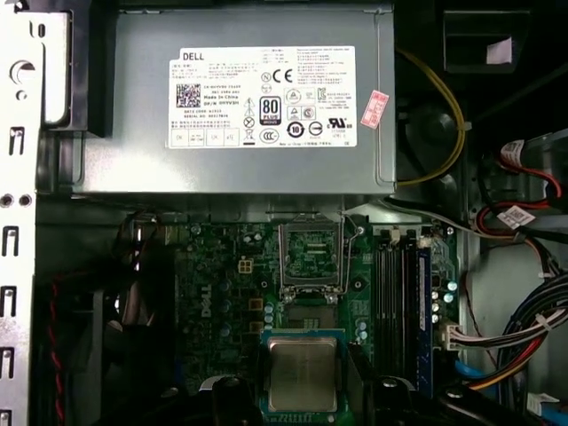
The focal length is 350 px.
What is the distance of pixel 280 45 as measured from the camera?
14.6 centimetres

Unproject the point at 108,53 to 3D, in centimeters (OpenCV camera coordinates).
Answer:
(-7.4, -6.9, 14.5)

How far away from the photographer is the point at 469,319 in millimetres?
288

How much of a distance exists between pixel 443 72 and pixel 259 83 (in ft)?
0.258

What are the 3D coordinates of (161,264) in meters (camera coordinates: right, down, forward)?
(-0.085, 0.033, 0.241)

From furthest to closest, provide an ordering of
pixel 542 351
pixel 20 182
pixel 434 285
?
pixel 542 351 > pixel 434 285 > pixel 20 182

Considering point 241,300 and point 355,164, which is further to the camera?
point 241,300

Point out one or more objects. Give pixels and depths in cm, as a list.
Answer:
- motherboard (222, 302): 28.2 cm
- cpu (302, 374): 15.0 cm
- power supply (239, 97): 14.5 cm

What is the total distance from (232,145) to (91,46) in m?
0.067

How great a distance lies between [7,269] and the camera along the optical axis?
12.8cm

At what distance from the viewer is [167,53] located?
5.75 inches

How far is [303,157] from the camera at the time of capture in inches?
5.68

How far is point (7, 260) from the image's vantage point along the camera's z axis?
0.129 metres

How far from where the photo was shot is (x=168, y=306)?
0.232 m

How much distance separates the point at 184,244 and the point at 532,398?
0.897ft

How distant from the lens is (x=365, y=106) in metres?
0.145

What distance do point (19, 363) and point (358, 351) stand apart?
5.01 inches

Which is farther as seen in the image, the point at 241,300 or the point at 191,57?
the point at 241,300
